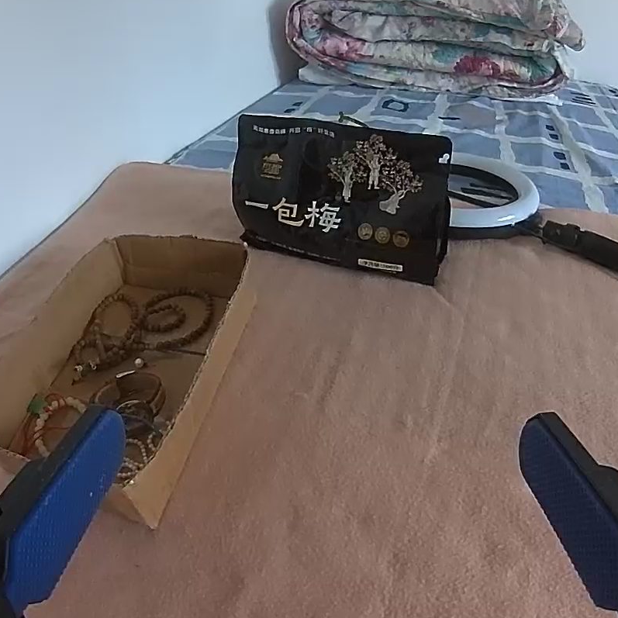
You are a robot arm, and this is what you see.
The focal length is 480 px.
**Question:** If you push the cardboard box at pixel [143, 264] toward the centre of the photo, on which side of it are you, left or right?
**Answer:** Left

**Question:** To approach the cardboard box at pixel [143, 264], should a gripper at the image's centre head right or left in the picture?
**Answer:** Left

